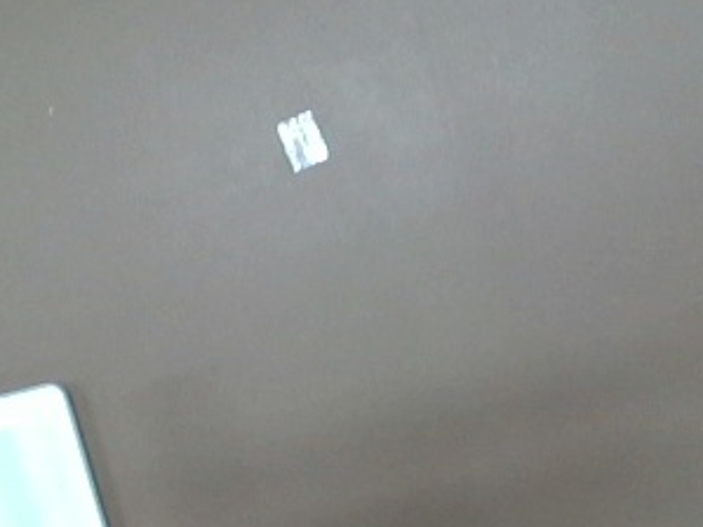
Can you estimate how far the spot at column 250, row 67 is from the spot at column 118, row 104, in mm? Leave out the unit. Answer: 86
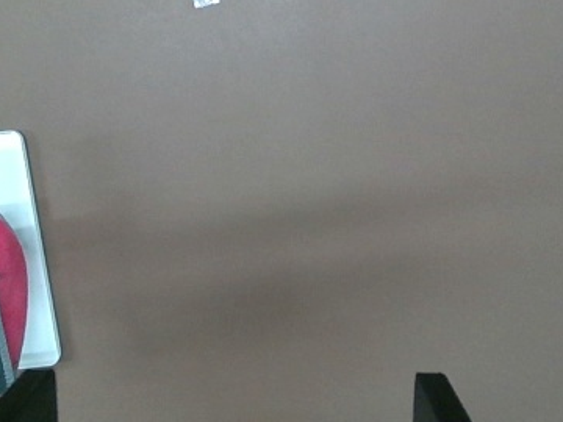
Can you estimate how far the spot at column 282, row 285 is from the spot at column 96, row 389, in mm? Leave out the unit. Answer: 219
